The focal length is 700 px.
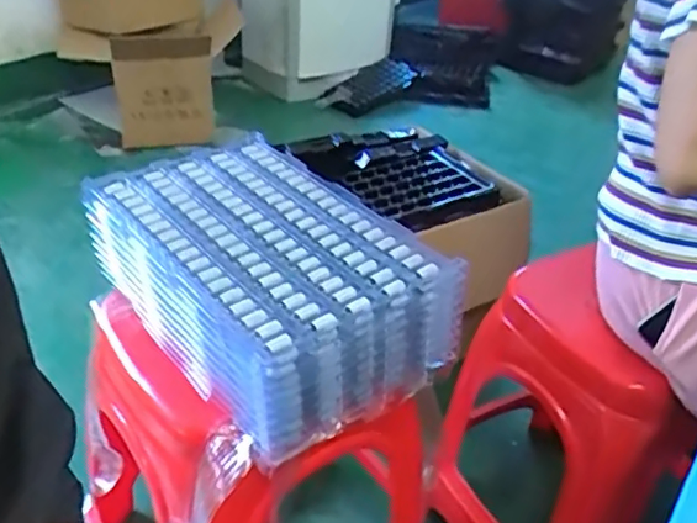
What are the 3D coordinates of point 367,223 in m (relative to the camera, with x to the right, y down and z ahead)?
(0.020, -0.040, 0.748)

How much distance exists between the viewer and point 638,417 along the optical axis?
79.4 cm

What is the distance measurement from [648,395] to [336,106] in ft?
6.61

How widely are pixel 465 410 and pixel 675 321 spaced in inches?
15.35

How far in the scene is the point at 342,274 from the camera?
67.5 cm

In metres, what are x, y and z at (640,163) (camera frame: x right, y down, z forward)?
(0.305, -0.102, 0.733)

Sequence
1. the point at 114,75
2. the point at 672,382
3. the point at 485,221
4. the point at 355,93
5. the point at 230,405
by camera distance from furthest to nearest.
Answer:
the point at 355,93 → the point at 114,75 → the point at 485,221 → the point at 672,382 → the point at 230,405

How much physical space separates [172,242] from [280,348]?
0.658 ft

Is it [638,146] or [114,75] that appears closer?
[638,146]

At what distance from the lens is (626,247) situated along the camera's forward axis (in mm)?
758

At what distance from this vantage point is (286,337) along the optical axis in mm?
590

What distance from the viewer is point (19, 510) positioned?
0.27 meters

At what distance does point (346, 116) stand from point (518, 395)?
5.350 ft

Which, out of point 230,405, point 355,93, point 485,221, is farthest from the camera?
point 355,93

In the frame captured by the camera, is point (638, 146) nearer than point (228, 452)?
No

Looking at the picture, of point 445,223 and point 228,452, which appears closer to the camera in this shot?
point 228,452

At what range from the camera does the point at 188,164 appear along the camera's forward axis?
870 mm

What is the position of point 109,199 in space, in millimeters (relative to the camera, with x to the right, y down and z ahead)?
(-260, -68, 762)

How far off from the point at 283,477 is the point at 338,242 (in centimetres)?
25.9

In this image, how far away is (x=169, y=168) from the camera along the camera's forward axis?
2.784 feet

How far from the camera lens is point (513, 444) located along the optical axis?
1.32 m

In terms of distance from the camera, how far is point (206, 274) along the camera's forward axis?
67.0cm

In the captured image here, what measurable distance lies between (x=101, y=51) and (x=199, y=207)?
1.66 meters
